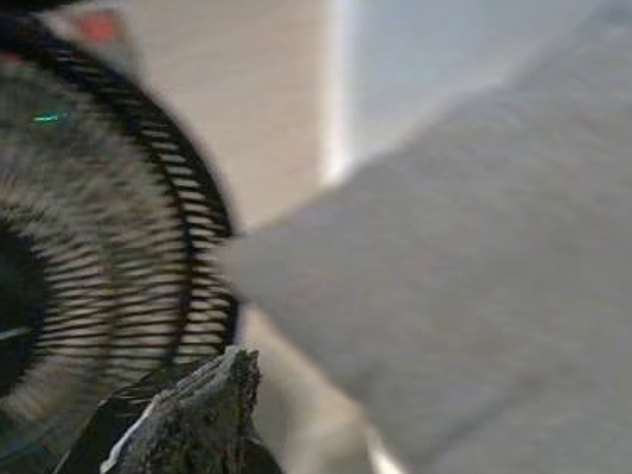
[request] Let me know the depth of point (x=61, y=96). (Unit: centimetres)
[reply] 38.6 centimetres.
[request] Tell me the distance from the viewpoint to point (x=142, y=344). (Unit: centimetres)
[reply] 43.0 centimetres.
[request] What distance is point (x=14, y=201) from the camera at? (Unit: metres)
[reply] 0.384 metres.
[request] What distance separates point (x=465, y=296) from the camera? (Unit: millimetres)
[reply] 261 millimetres.
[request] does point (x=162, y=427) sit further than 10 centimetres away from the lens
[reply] No.
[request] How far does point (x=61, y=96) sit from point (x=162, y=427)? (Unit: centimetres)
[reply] 34.4 centimetres.
